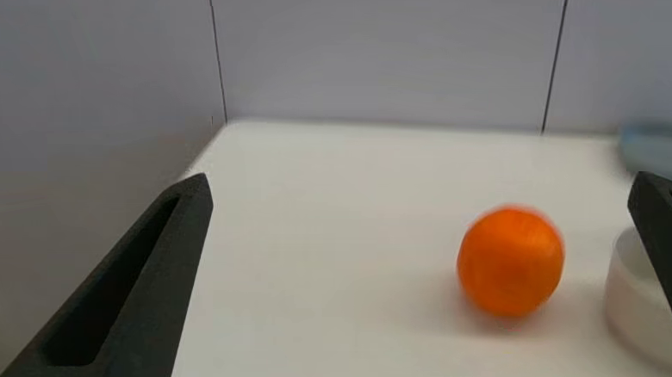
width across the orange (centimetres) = 7
